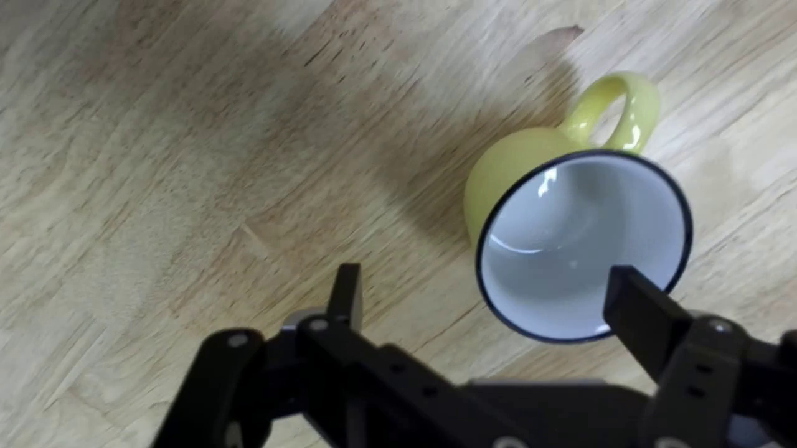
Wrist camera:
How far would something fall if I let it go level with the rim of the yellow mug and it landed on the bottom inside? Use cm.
8.4 cm.

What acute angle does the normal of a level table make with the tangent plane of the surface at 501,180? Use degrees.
3°.

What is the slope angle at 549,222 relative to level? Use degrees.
9°.

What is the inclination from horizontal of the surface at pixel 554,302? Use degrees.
90°.

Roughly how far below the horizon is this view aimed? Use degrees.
68°.

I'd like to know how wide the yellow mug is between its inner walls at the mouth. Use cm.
8.8 cm.

